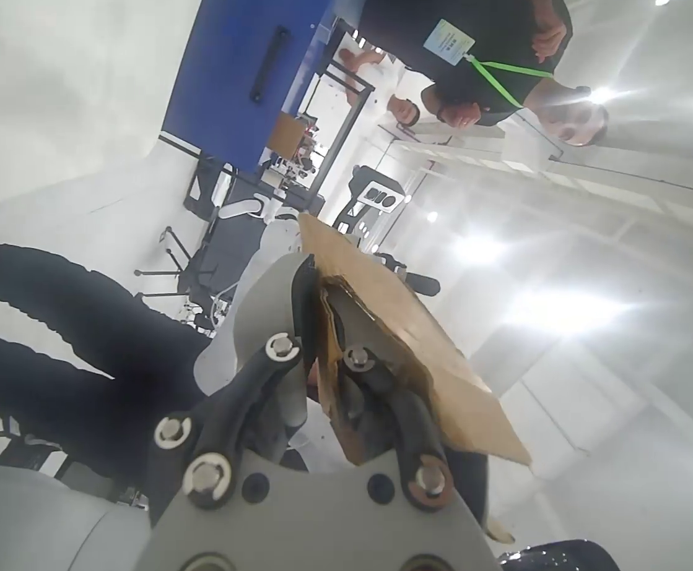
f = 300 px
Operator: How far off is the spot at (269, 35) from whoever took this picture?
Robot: approx. 51.8 centimeters
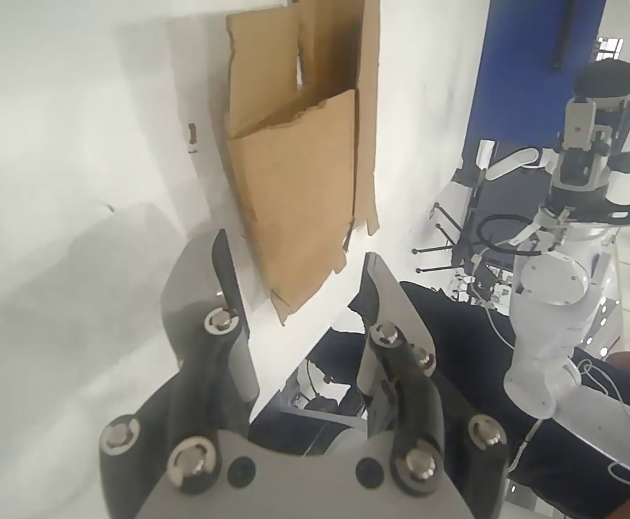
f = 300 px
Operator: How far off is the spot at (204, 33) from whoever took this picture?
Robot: approx. 11.3 centimeters
